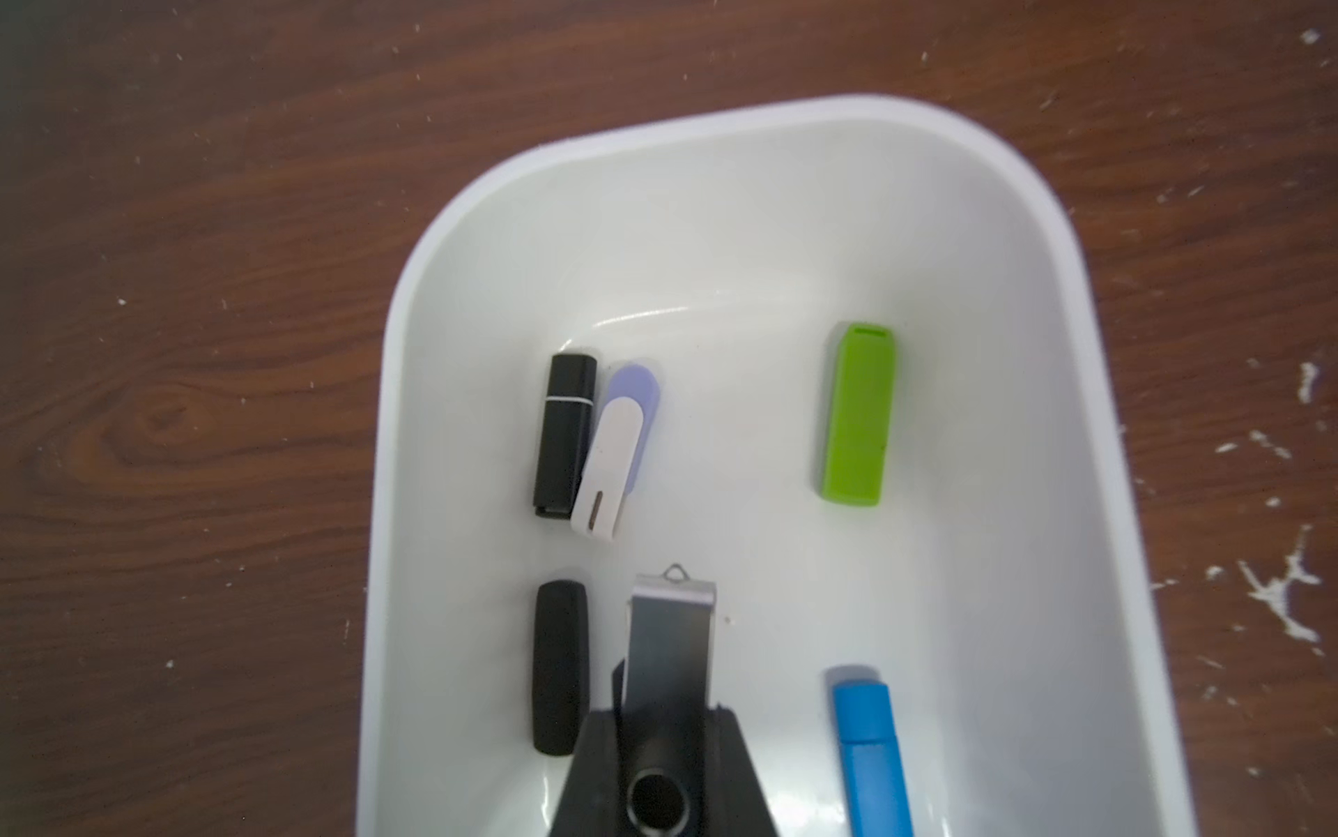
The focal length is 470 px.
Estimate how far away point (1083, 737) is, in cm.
10.8
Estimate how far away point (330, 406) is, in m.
0.20
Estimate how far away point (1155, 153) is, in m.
0.17
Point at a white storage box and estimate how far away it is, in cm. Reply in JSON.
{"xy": [690, 245], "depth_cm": 15.3}
